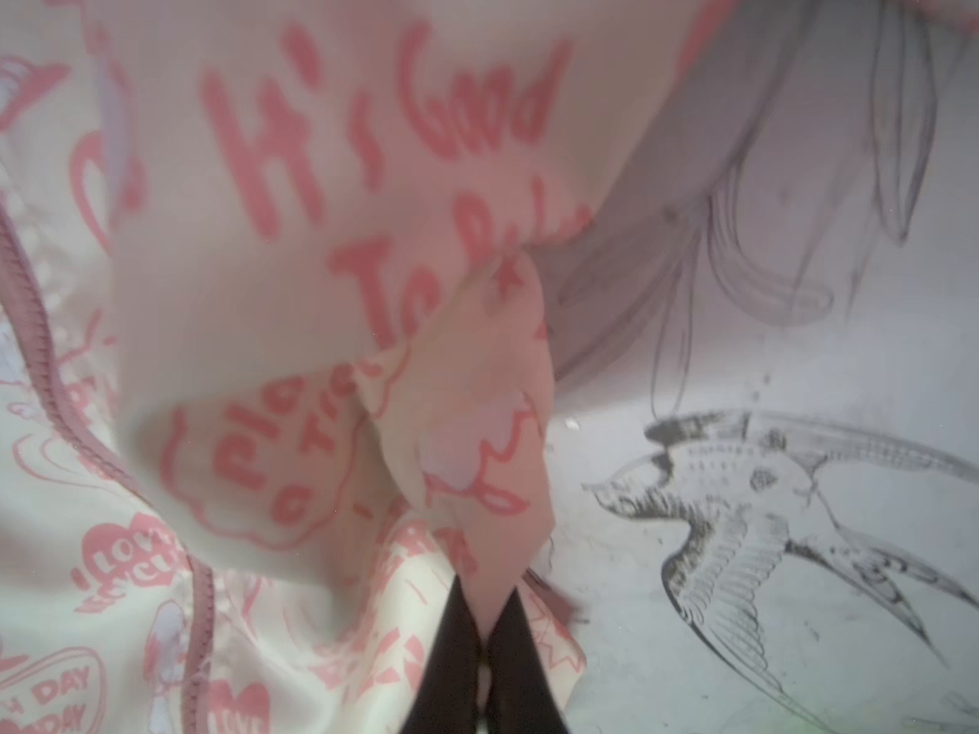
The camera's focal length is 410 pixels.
The arm's lateral step to align the jaws with the pink zipper is 0.127 m to the left.
In the pointing direction, the distance still to close between the jaws and the pink zipper is 0.043 m.
In the end effector frame, the vertical misalignment between the approach axis and the pink zipper is 0.043 m up.
